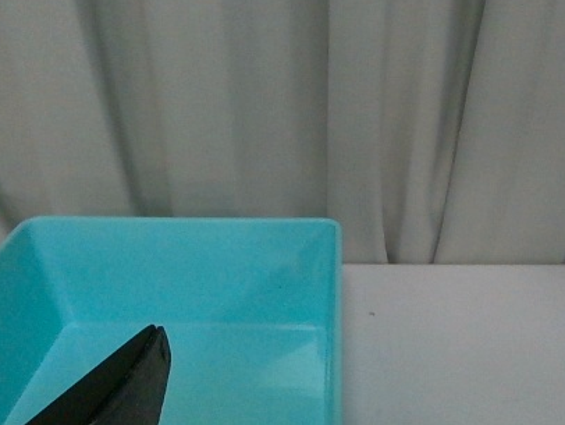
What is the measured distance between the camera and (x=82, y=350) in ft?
1.50

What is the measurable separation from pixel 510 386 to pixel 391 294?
13.3 centimetres

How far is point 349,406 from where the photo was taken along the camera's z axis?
1.313 ft

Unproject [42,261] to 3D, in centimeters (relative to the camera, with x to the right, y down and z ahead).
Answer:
(-18.7, 3.8, 45.2)

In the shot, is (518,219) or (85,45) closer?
(85,45)

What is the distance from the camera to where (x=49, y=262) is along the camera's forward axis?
1.490 ft

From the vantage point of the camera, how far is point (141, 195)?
1.701ft

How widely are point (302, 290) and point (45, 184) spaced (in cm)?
24.7

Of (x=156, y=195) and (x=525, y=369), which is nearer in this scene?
(x=525, y=369)

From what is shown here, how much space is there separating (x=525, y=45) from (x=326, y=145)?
0.579 feet

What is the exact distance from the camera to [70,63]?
433 millimetres

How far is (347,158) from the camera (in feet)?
1.53

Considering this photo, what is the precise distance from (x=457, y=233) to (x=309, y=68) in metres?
0.21

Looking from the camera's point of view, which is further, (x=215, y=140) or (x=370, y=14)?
(x=215, y=140)

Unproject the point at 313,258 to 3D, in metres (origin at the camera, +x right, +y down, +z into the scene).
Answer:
(0.025, 0.036, 0.433)

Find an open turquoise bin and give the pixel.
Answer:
[181, 229]

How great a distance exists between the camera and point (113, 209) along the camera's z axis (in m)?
0.51

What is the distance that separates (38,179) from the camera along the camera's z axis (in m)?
0.51
